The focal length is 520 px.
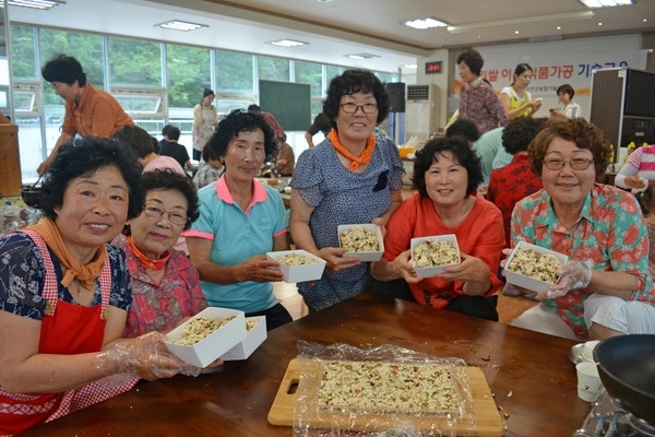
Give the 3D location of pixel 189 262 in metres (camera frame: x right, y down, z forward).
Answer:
(-0.48, 0.15, 1.79)

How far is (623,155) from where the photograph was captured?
18.0ft

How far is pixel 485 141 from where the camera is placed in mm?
4410

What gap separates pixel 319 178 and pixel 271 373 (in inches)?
42.8

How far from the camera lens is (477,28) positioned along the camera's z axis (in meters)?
9.78

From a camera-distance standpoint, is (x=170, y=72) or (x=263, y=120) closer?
(x=263, y=120)

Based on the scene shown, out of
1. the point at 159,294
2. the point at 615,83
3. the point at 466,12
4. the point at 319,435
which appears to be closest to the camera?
the point at 319,435

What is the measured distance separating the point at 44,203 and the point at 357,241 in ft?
3.65

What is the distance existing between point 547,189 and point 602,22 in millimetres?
8758

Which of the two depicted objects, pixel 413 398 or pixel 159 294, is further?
pixel 159 294

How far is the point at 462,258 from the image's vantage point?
1915mm

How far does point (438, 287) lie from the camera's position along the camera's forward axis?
2080mm

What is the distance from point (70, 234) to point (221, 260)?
841 millimetres

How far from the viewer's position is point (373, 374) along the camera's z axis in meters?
1.31

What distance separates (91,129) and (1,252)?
3.14 metres

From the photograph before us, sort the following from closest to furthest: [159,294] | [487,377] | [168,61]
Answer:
[487,377]
[159,294]
[168,61]

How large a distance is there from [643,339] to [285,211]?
159 centimetres

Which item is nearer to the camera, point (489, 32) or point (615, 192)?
point (615, 192)

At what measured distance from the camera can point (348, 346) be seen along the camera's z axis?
4.90 feet

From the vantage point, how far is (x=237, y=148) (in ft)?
7.17

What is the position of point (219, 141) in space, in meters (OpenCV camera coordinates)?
(-0.47, -0.33, 2.23)

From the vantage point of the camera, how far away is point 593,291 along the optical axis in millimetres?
1892

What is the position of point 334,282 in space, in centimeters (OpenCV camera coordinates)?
(3, 29, 235)
